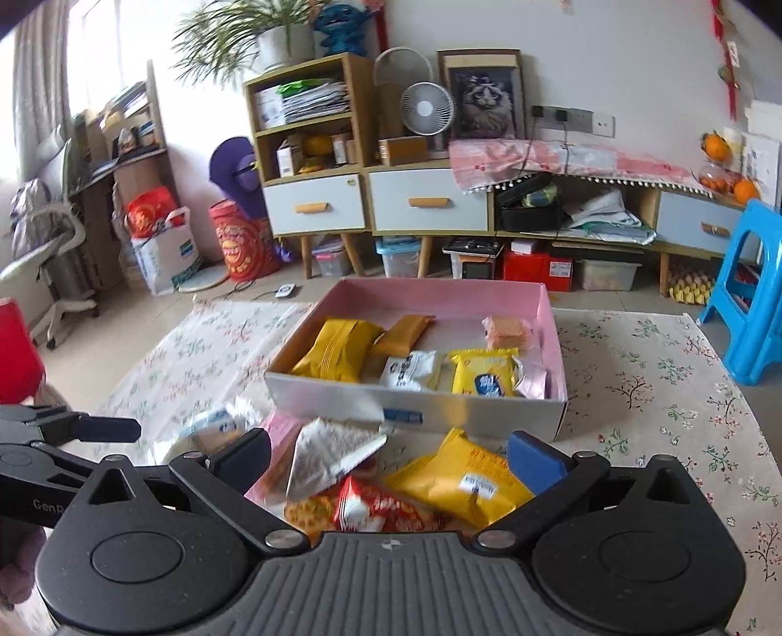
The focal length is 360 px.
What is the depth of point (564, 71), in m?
0.881
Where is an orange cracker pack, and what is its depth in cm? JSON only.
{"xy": [506, 330], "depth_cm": 35.8}
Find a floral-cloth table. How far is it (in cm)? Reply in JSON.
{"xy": [660, 392], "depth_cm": 28.8}
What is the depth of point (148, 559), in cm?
4.1
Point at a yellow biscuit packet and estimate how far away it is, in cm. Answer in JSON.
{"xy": [484, 374], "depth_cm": 30.4}
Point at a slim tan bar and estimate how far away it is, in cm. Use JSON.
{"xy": [406, 335], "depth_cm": 37.2}
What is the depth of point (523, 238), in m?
1.031
